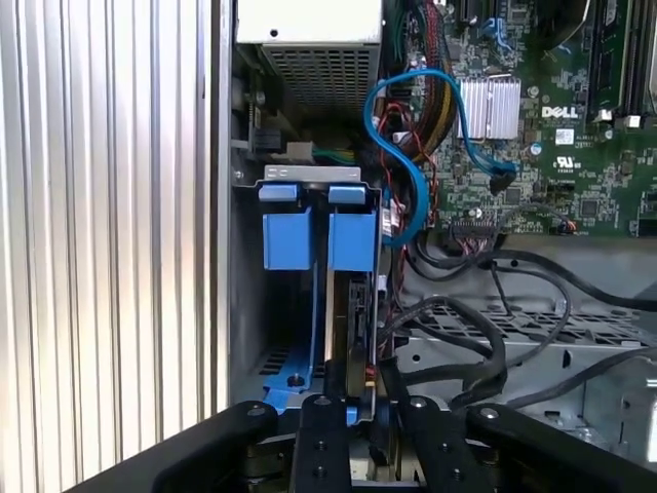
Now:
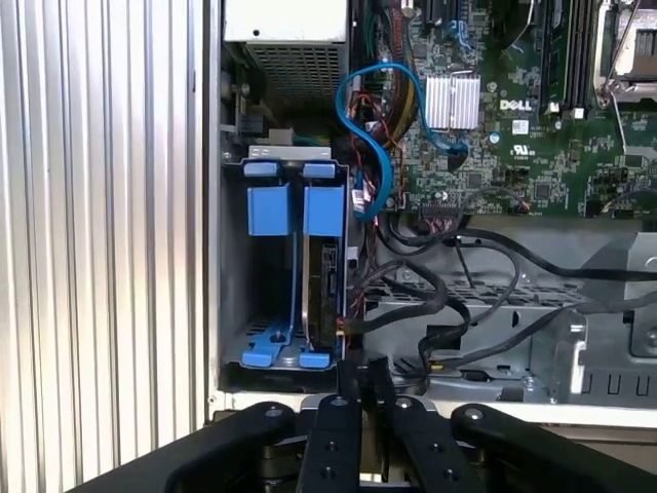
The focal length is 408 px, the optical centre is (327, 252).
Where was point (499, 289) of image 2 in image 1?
[541, 317]
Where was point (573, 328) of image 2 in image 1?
[650, 382]
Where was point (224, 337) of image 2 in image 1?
[234, 383]
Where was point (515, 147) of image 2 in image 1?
[559, 159]
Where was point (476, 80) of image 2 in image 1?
[516, 85]
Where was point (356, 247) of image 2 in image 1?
[384, 275]
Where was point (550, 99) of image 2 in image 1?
[601, 105]
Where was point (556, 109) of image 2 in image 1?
[609, 117]
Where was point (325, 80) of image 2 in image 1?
[351, 87]
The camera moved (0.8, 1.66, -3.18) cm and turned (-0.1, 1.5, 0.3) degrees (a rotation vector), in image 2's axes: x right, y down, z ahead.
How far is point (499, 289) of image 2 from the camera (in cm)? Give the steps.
Match in image 1: (541, 317)
Lens distortion: small
Corrected for the turn = (541, 317) rotated by (0.1, -1.5, -0.3) degrees = (528, 314)
Parallax in x = 528 - 499 = 29 px
Pixels from centre = 528 - 327 = 201 px
Depth = (focal length * move right - pixels from centre * move ahead) / parallax = (408 * 0.8 - 201 * (-3.18)) / 29 = (326.4 - (-639.18)) / 29 = 965.58 / 29 = 33.3 cm
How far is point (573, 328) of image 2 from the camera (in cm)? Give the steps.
Match in image 1: (650, 382)
Lens distortion: small
Corrected for the turn = (650, 382) rotated by (0.1, -1.5, -0.3) degrees = (633, 377)
Parallax in x = 633 - 573 = 60 px
Pixels from centre = 633 - 327 = 306 px
Depth = (focal length * move right - pixels from centre * move ahead) / parallax = (408 * 0.8 - 306 * (-3.18)) / 60 = (326.4 - (-973.08)) / 60 = 1299.48 / 60 = 21.7 cm
